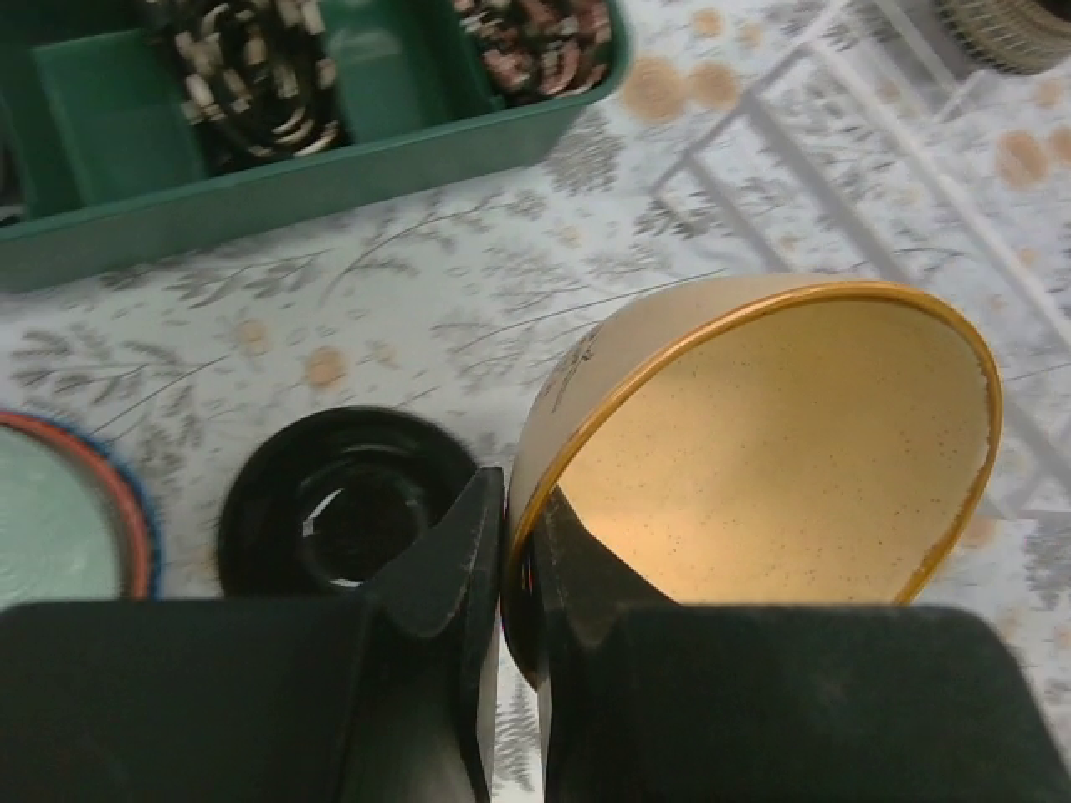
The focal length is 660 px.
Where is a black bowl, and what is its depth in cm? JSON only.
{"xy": [352, 484], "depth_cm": 29.8}
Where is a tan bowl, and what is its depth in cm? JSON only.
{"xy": [767, 439], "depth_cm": 15.6}
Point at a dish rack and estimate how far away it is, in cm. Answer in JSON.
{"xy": [867, 79], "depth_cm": 40.2}
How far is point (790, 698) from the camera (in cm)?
3.1
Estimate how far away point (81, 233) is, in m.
0.236
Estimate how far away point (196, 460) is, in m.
0.303
